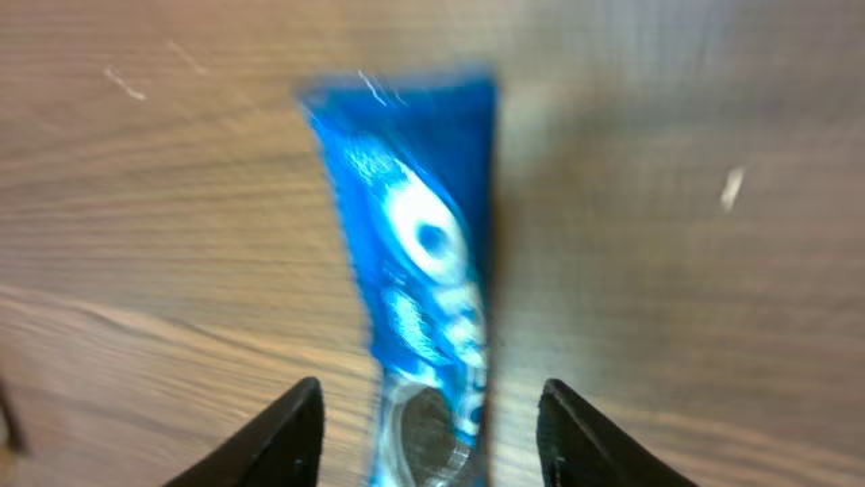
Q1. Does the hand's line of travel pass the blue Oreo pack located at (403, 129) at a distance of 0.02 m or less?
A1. no

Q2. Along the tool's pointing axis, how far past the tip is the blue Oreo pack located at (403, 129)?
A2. Close to 2.7 in.

